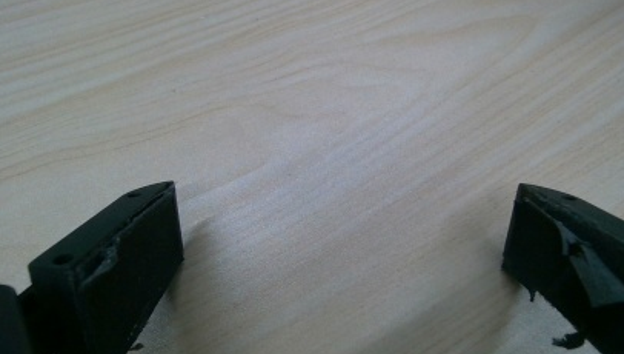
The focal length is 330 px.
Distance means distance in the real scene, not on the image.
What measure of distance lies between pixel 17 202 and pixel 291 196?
8.9 centimetres

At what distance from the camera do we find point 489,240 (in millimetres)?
102

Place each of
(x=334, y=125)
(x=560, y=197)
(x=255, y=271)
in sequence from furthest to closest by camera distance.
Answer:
(x=334, y=125), (x=255, y=271), (x=560, y=197)

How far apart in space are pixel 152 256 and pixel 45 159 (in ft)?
0.240

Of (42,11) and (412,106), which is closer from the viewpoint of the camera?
(412,106)

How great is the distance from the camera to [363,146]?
11.6 centimetres

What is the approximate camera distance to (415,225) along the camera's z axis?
0.104 m

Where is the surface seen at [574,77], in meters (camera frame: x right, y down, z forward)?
(0.103, -0.039, 0.130)

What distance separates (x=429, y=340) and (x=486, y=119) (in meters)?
0.079

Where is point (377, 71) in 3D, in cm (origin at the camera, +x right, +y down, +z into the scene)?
(2.6, -4.1, 13.0)

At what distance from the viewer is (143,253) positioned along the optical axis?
71 mm

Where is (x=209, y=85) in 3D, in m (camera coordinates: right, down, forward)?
(-0.039, -0.035, 0.128)

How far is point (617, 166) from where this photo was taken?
113 millimetres

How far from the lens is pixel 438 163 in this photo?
0.372 ft

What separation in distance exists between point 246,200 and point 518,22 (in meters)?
0.137

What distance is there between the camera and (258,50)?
135 millimetres

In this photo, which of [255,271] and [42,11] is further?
[42,11]

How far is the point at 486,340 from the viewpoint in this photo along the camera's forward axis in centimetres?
9.0

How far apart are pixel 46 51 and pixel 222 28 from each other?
0.071m

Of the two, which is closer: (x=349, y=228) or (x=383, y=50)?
(x=349, y=228)

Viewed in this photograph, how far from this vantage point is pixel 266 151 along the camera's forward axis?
0.115 metres

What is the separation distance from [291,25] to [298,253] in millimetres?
96

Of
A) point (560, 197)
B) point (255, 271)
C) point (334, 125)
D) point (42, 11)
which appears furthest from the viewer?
point (42, 11)
